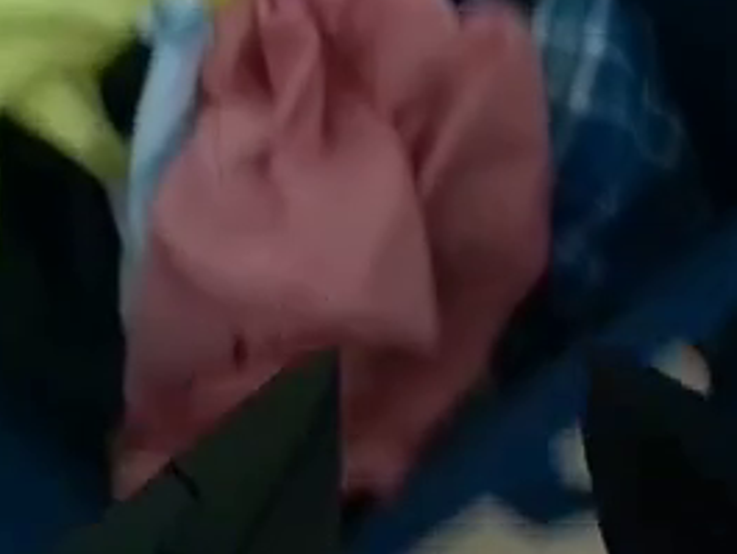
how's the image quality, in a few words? dark and blurry
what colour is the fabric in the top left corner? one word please yellow
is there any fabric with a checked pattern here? yes, on the right
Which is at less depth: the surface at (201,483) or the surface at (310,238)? surface at (201,483)
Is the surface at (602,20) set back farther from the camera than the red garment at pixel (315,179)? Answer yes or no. yes
